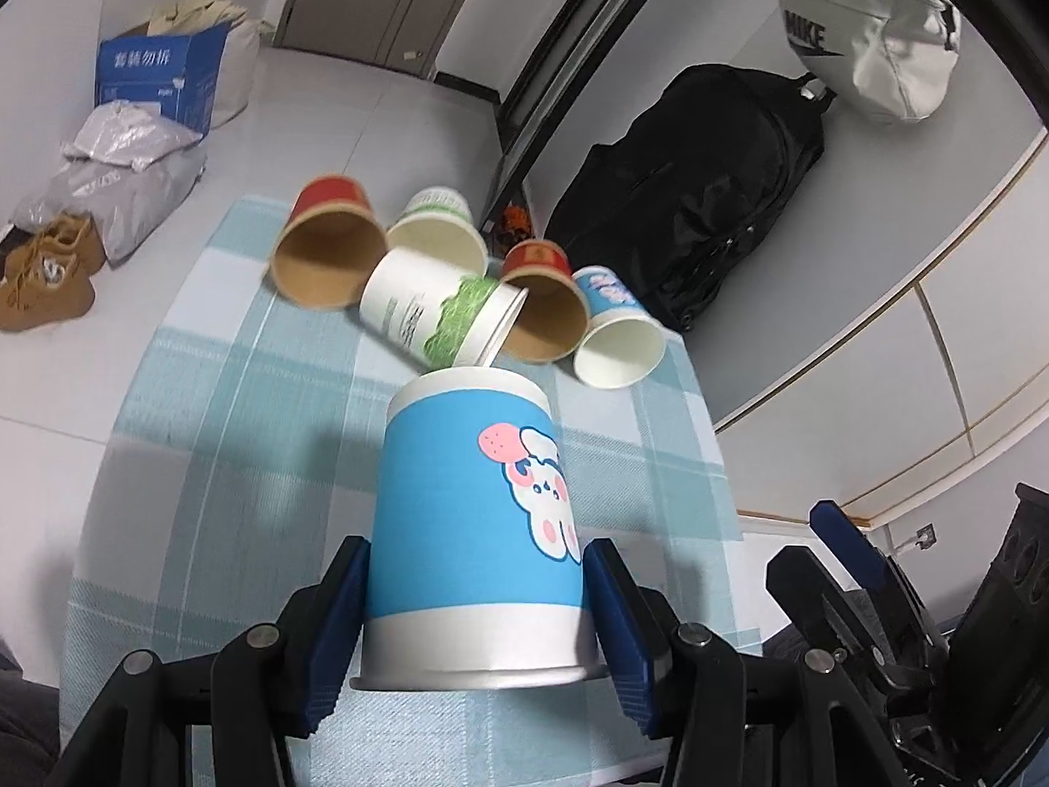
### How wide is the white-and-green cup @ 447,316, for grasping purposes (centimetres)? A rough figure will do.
Best guess: 6 centimetres.

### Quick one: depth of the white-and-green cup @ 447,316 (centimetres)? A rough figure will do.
23 centimetres.

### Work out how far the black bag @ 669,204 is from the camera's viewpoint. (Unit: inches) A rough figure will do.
About 16 inches.

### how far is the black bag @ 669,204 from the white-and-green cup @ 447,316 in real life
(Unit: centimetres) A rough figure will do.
~35 centimetres

